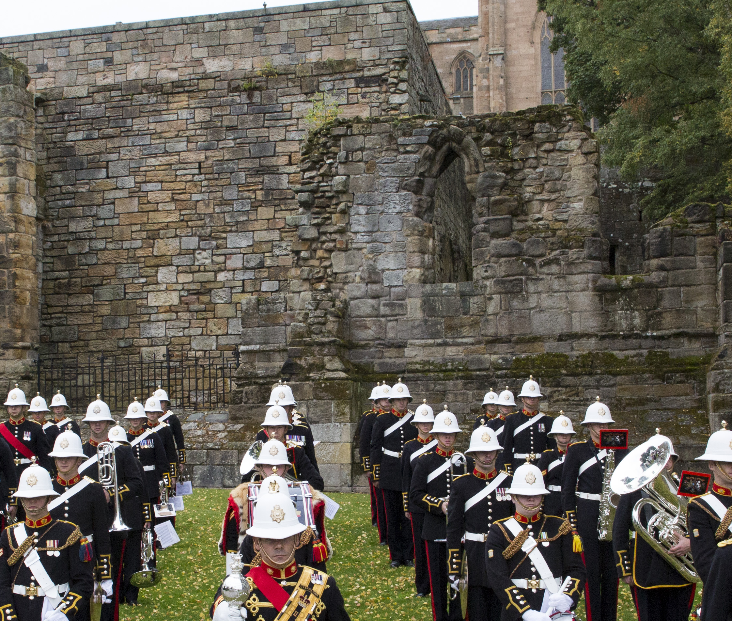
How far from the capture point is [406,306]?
66.1 ft

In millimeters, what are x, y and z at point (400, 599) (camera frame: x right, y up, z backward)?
(368, -3084, -11157)

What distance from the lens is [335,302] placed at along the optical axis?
20.3 m

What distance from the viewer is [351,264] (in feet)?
67.5

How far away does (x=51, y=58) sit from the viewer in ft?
87.9

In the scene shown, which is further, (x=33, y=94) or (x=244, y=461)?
(x=33, y=94)

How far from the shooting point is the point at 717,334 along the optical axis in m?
18.8

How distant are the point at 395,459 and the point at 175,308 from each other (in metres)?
12.5

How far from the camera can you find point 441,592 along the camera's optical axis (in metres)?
9.95

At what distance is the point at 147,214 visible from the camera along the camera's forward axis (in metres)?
25.0

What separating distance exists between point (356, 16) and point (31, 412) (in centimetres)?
1622

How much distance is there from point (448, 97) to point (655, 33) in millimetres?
18638

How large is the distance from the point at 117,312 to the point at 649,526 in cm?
1846

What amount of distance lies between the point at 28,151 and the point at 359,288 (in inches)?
317

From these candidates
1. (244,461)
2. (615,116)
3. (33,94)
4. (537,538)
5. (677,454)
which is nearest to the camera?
(537,538)

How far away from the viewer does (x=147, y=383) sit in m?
21.9

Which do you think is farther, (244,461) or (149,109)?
(149,109)

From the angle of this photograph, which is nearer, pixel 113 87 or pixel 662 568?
pixel 662 568

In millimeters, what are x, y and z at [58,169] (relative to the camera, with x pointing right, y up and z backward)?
(-7425, 3397, -25520)

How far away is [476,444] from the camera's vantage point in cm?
852

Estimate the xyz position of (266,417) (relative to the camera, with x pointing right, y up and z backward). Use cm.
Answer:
(-117, -125, -1231)

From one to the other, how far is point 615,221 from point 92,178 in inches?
877

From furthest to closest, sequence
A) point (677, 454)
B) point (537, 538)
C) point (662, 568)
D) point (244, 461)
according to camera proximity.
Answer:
point (677, 454)
point (244, 461)
point (662, 568)
point (537, 538)
